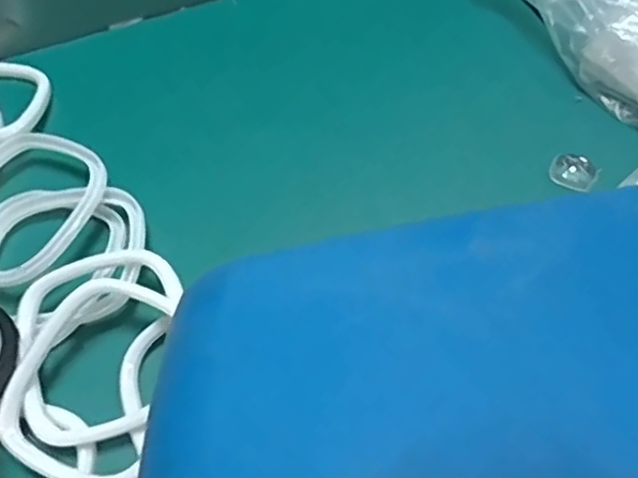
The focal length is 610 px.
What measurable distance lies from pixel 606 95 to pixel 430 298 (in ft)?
1.508

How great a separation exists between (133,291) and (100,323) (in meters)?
0.057

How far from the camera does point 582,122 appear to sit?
23.67 inches

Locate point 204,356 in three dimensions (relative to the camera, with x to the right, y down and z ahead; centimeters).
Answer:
(-3.7, 3.9, 21.8)

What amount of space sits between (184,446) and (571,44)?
1.818ft

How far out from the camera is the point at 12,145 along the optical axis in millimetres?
558

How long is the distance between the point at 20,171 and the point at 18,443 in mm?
245

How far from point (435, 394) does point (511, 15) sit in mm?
572

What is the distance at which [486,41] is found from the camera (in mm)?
626

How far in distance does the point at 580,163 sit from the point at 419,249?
1.213 feet

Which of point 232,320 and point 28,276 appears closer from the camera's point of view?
point 232,320

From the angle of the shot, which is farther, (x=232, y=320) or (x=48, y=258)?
(x=48, y=258)

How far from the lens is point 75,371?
0.490 m

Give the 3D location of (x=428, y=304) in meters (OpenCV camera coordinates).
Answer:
(0.040, 0.023, 0.218)

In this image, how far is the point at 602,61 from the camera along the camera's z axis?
0.556 meters

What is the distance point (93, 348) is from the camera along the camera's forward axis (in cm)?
49.4

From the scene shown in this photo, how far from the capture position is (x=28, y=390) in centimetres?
45.8

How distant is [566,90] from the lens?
59.9 cm

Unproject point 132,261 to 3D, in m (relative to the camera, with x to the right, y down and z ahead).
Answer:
(-0.136, 0.016, 0.488)

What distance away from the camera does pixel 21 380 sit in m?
0.460
